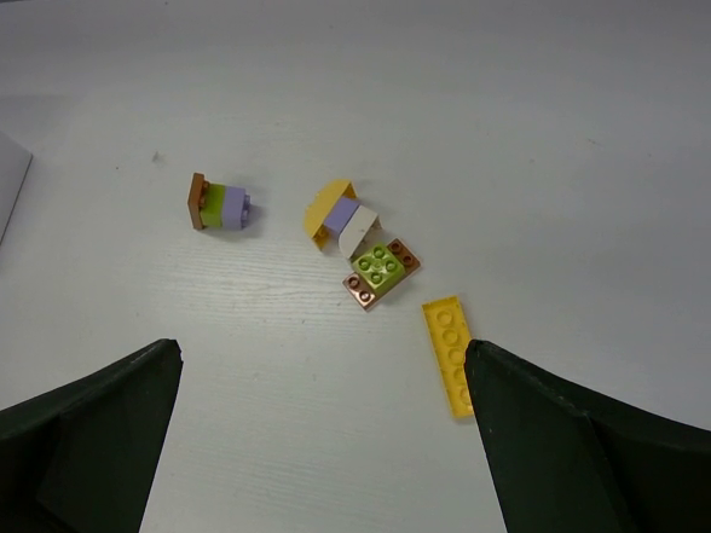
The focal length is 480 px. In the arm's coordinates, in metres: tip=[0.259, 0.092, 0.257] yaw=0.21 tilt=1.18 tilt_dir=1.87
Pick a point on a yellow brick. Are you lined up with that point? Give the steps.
Yellow brick: pixel (446, 322)
Spot straight below the gripper: (397, 405)
Offset right in the picture ≈ 0.045 m
Offset up in the picture ≈ 0.065 m
Picture right, in the arm's axes = (cos(yaw), sin(yaw)) = (cos(0.21), sin(0.21)) = (0.978, 0.208)
Picture up, in the arm's axes = (-sin(yaw), cos(yaw)) = (-0.208, 0.978)
Move = offset right × picture right + offset up × picture up = 0.045 × (0.978, 0.208) + 0.065 × (-0.208, 0.978) = (0.030, 0.073) m
New position = tip + move = (0.259, 0.092) + (0.030, 0.073) = (0.289, 0.165) m
Length of the move = √(0.030² + 0.073²) = 0.079 m
Lined up (within 0.02 m)? 0.079 ≥ 0.02, so no
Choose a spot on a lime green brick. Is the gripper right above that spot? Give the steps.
Lime green brick: pixel (379, 267)
Spot straight below the gripper: (397, 405)
Offset right in the picture ≈ -0.006 m
Offset up in the picture ≈ 0.109 m
Picture right, in the arm's axes = (cos(yaw), sin(yaw)) = (cos(0.21), sin(0.21)) = (0.978, 0.208)
Picture up, in the arm's axes = (-sin(yaw), cos(yaw)) = (-0.208, 0.978)
Move = offset right × picture right + offset up × picture up = -0.006 × (0.978, 0.208) + 0.109 × (-0.208, 0.978) = (-0.029, 0.105) m
New position = tip + move = (0.259, 0.092) + (-0.029, 0.105) = (0.230, 0.197) m
Length of the move = √((-0.029)² + 0.105²) = 0.109 m
Lined up (within 0.02 m)? 0.109 ≥ 0.02, so no
